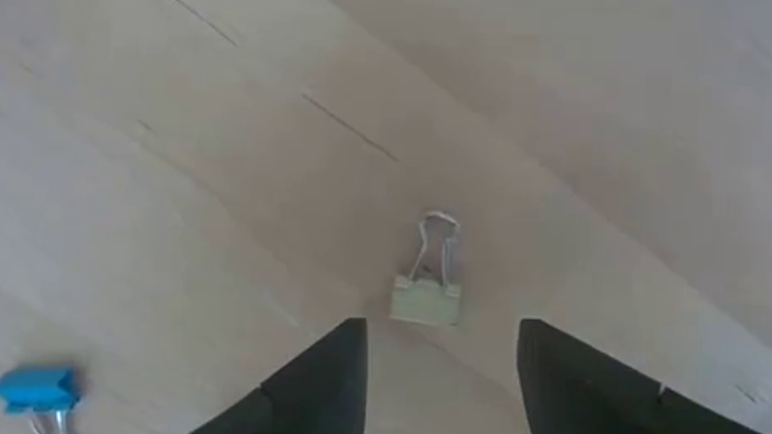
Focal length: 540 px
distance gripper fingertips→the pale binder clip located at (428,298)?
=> About 1.6 centimetres from the pale binder clip located at (428,298).
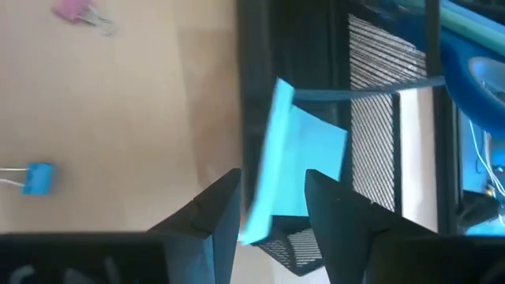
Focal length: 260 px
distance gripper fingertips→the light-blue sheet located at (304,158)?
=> About 9.8 centimetres from the light-blue sheet located at (304,158).
